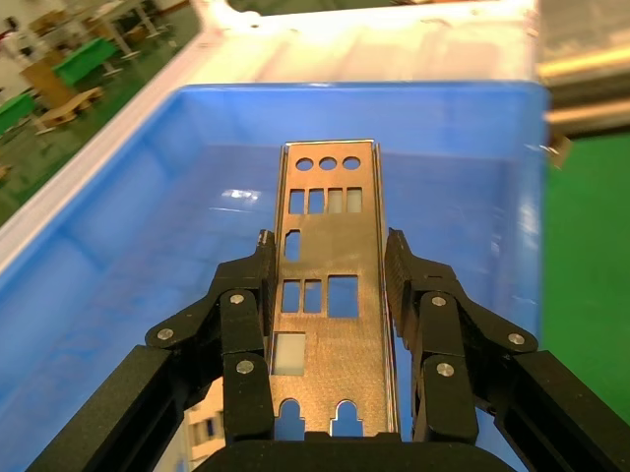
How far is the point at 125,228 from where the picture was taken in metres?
0.414

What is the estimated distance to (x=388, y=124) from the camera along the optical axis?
40.3 centimetres

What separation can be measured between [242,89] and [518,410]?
1.315 ft

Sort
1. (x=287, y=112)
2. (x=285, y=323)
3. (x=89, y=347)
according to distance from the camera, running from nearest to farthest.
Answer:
(x=285, y=323), (x=89, y=347), (x=287, y=112)

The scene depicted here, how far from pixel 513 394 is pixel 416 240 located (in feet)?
0.793

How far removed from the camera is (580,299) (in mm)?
542

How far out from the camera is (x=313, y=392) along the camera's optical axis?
0.436 ft

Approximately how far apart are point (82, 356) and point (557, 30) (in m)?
1.094

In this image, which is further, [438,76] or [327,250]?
[438,76]

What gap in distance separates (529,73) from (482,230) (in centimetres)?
24.0

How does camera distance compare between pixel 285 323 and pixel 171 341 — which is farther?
pixel 285 323

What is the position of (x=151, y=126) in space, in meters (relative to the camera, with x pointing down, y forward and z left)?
(-0.111, 0.431, 0.166)

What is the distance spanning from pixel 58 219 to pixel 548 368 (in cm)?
37.5

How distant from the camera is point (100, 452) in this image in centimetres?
7.5

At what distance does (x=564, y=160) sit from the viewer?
0.710m

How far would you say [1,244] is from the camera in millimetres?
472

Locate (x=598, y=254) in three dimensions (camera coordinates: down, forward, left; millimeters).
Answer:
(25, 575, -382)

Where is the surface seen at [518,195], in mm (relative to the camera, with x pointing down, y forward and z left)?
(-26, 278, -132)

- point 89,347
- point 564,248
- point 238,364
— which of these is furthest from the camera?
point 564,248

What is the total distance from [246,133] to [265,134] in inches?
0.94

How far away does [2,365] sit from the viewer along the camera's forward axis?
12.71 inches

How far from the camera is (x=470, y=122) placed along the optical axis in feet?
1.196
